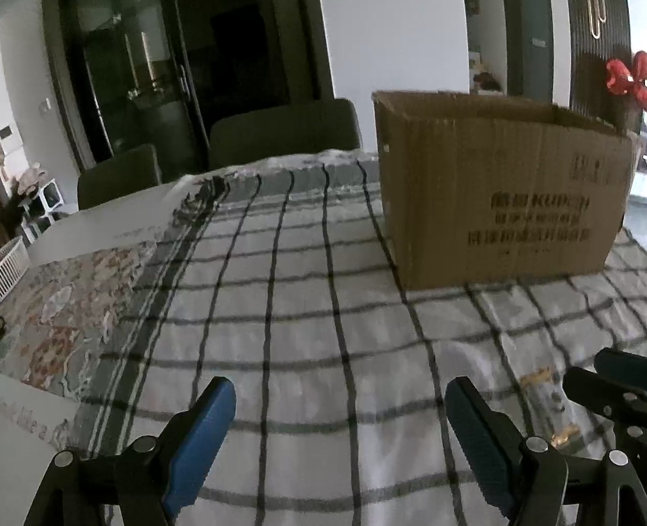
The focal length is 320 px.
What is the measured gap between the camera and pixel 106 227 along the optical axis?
0.579m

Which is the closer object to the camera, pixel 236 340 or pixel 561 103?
pixel 236 340

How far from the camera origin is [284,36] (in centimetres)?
121.5

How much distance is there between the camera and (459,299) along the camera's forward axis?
0.825 ft

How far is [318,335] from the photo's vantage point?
9.63 inches

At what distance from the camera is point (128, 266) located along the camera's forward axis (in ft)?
1.317

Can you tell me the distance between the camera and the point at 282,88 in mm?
1401

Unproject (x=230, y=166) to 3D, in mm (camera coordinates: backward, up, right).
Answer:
(-673, 219, -209)

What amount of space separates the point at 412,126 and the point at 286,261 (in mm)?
200

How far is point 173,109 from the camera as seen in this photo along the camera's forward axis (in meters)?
1.398

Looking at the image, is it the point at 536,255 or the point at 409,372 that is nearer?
the point at 409,372

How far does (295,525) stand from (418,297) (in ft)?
0.657

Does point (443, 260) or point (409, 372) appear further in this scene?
point (443, 260)

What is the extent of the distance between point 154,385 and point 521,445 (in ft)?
0.853

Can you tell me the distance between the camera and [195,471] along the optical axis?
0.230 feet

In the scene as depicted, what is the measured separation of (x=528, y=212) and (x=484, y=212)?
0.040 metres

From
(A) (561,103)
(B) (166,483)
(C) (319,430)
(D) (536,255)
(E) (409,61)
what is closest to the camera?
(B) (166,483)

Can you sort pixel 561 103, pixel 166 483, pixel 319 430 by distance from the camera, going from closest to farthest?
pixel 166 483 → pixel 319 430 → pixel 561 103

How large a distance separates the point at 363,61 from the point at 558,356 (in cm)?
131.2

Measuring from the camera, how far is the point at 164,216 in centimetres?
52.2

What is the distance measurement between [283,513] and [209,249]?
321 millimetres

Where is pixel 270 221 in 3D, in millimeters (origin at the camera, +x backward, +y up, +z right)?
(-419, 56, -71)

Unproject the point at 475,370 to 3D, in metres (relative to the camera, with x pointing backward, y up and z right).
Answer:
(-0.193, -0.073, 0.106)
